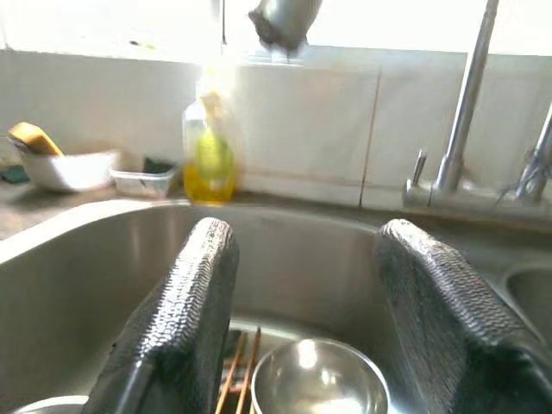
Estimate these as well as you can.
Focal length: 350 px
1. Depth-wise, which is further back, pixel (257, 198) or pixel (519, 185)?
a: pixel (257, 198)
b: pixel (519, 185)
a
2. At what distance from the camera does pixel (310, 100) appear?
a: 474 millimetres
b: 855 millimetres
a
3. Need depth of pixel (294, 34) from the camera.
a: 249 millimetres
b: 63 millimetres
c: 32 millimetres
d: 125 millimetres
a
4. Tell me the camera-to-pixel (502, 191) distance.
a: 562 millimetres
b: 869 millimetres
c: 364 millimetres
c
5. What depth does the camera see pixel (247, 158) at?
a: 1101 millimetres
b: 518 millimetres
b
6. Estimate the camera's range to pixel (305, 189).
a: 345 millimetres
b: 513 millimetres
b
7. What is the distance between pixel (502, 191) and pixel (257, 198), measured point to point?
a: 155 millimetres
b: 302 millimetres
b
